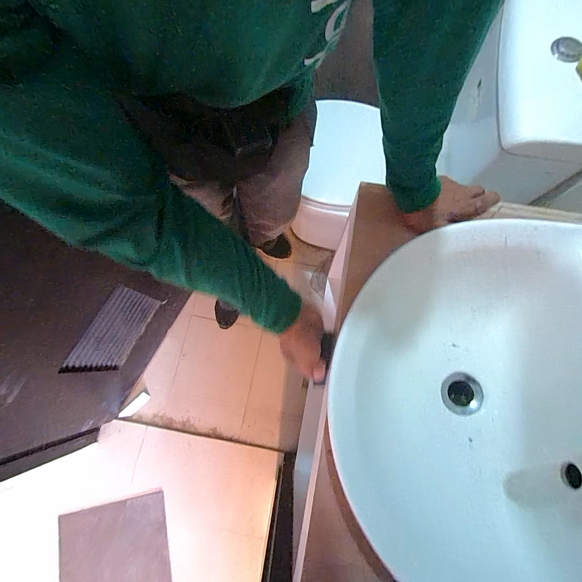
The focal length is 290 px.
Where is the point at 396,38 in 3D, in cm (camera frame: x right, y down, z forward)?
(26.6, -64.0, 73.3)

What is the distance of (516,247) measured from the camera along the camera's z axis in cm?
40.1

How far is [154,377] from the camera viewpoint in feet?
3.68

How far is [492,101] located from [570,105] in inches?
4.71

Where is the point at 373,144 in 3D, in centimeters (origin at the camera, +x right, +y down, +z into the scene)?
(23.2, -41.2, 81.6)

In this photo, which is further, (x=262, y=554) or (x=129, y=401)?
(x=129, y=401)

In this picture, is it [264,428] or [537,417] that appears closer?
[537,417]

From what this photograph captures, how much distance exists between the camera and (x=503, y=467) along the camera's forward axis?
0.41m

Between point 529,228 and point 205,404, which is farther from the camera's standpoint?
point 205,404

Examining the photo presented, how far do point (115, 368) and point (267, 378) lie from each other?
1.718ft

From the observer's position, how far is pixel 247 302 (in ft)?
1.23

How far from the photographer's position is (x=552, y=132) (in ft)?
1.66

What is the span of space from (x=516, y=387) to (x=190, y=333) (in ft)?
3.46

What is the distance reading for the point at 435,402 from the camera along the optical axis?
0.45m

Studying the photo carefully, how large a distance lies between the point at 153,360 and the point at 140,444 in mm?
303

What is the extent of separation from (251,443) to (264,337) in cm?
39.2

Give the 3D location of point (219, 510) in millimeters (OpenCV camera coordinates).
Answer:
(-249, 768, 1015)

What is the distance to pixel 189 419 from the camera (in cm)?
110.0

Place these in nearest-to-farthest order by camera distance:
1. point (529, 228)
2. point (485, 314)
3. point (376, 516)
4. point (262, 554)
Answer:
point (376, 516)
point (529, 228)
point (485, 314)
point (262, 554)

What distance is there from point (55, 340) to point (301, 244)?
2.884 feet

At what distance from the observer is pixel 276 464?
3.390 ft

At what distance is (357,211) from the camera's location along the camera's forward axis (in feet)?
1.60

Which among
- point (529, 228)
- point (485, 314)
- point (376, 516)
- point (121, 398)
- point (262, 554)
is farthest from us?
point (121, 398)
